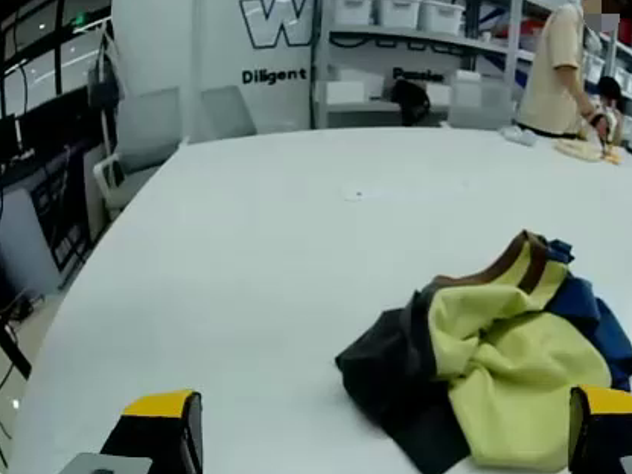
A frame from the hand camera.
Q: Depth-wise, the white table at pixel 274,281 or point 602,148: which comes first?
A: The white table at pixel 274,281 is closest.
Q: Depth-wise, point 357,355 or point 379,28: which comes first?
A: Point 357,355 is closest.
Q: Depth-wise, point 168,276 or point 437,447: which comes first?
A: Point 437,447 is closest.
Q: I want to know how far point 408,252 is from the camera. (Unit: centimetres)
A: Estimated at 40.0 cm.
Q: How far is point 372,255 from me, looking through this camera (centimetres)?
A: 40.1 cm.
